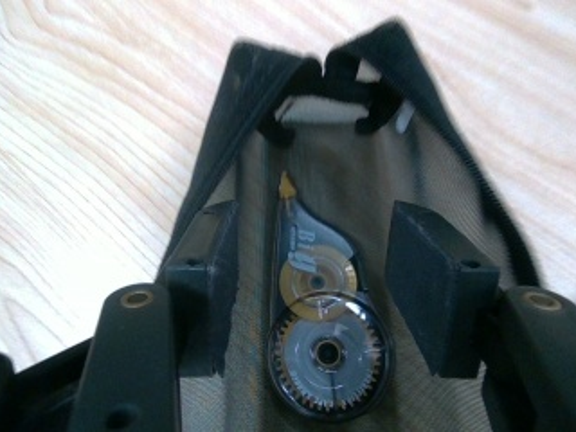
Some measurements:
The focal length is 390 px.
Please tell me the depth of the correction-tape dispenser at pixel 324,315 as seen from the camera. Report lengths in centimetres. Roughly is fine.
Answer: 16 cm
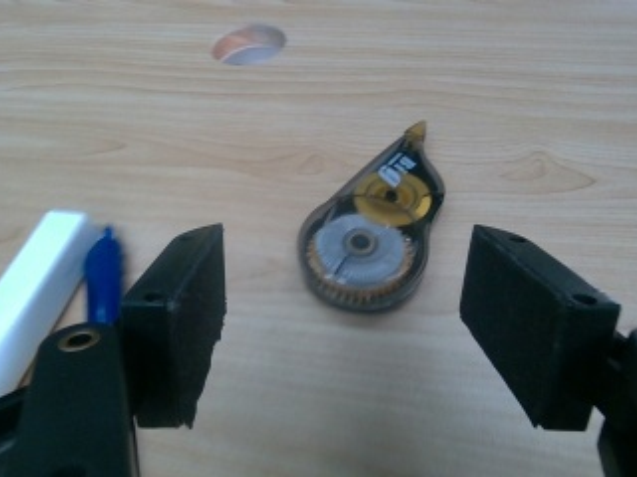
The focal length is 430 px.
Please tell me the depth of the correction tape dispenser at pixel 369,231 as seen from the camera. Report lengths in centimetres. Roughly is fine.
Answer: 16 cm
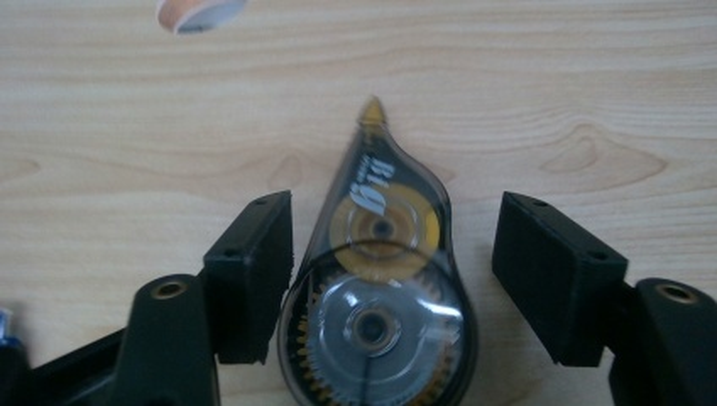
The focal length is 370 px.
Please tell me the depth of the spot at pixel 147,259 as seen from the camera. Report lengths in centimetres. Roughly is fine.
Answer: 12 cm
